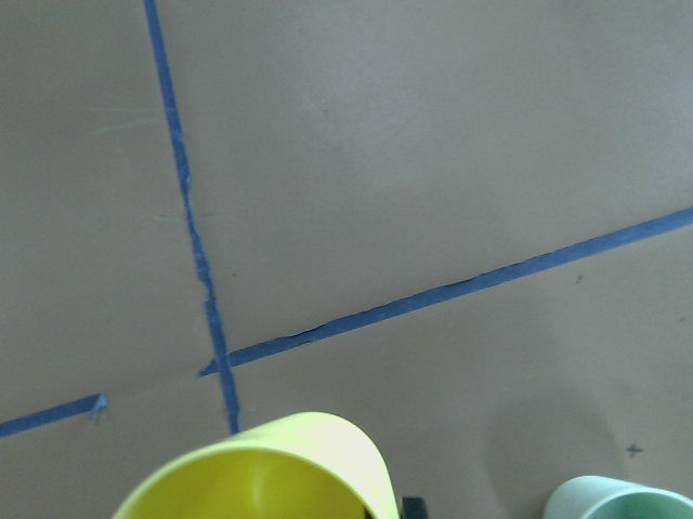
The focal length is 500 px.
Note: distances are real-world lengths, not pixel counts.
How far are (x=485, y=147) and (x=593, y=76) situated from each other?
0.296 feet

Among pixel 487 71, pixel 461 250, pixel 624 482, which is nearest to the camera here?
pixel 624 482

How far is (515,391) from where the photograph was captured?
0.315 metres

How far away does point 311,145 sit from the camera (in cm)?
36.7

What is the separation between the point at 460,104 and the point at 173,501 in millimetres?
303

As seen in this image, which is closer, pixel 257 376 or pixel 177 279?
pixel 257 376

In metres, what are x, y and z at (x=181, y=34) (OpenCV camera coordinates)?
(-0.134, -0.180, 0.402)

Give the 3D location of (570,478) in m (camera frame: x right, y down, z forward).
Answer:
(0.134, 0.133, 0.301)

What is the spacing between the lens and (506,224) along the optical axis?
33.6cm

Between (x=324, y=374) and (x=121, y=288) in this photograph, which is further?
(x=121, y=288)

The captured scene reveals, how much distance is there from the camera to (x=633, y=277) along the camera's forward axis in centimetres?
31.8

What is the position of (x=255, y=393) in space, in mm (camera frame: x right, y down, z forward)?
(-63, 91, 337)

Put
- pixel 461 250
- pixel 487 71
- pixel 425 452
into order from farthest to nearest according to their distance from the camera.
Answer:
pixel 487 71
pixel 461 250
pixel 425 452

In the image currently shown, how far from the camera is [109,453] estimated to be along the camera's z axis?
343mm

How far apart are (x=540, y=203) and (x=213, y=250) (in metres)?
0.230

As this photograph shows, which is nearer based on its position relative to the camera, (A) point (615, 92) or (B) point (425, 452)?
(B) point (425, 452)

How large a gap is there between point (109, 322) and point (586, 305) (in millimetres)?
327

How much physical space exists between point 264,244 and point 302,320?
2.41 inches

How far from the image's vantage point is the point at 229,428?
1.099 ft

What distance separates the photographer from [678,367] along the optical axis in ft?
1.000

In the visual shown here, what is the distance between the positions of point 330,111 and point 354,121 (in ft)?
0.065

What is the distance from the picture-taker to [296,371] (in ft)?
1.102

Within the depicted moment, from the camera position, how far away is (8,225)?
0.390m
